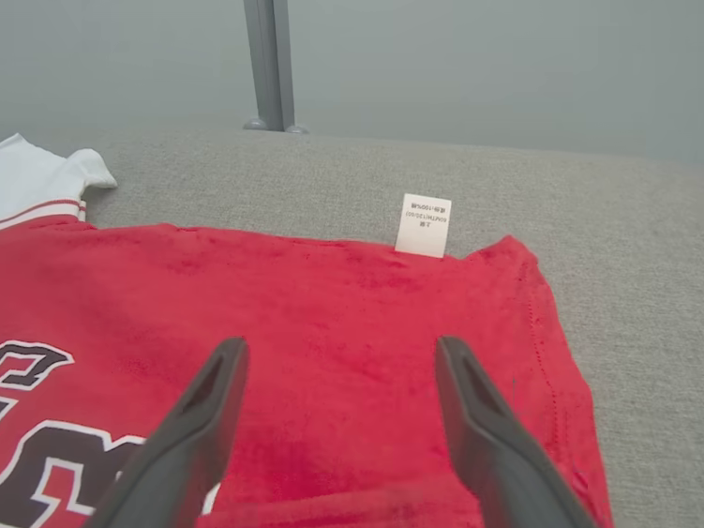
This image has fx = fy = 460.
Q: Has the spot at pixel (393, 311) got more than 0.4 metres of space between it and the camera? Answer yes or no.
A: No.
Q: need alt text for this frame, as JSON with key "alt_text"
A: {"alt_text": "Two gripper fingers above a red garment with black and white print, lying on a grey textured surface"}
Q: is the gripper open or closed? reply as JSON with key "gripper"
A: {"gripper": "open"}
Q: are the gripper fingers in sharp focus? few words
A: no, they look blurry
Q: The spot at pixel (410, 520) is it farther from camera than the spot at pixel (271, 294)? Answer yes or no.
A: No.
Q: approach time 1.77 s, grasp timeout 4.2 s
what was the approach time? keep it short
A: 1.77 s
